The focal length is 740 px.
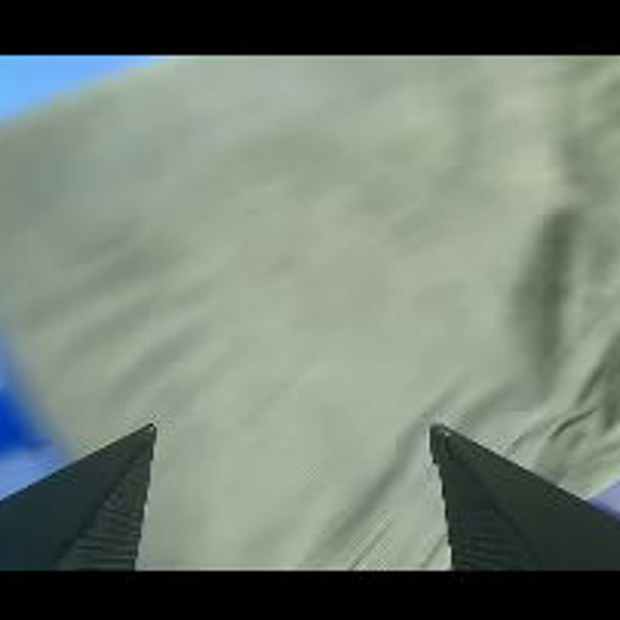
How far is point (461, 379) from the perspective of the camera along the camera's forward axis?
379 millimetres

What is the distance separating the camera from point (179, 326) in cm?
30.6

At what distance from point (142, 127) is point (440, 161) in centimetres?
15.6

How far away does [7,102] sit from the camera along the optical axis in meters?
0.277

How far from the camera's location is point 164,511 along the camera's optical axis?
0.299 m

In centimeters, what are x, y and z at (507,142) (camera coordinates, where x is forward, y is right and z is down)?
(40.4, 10.6, -9.0)

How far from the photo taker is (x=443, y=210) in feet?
1.247

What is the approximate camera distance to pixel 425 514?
36.4 cm

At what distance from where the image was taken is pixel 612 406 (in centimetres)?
43.4

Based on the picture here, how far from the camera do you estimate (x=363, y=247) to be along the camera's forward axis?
13.97 inches

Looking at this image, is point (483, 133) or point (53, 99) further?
point (483, 133)

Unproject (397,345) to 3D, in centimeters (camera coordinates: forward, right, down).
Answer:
(36.1, 4.2, 1.7)

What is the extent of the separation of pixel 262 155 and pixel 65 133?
0.087 metres

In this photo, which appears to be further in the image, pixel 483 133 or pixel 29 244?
pixel 483 133

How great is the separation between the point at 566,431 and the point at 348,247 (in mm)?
170

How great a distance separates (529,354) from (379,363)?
9.9 centimetres

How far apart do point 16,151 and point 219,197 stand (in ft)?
0.277

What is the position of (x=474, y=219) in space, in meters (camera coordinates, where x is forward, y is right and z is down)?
(0.389, 0.085, -0.047)

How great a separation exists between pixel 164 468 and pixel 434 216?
18.3 cm

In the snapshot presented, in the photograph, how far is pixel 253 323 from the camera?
323 millimetres
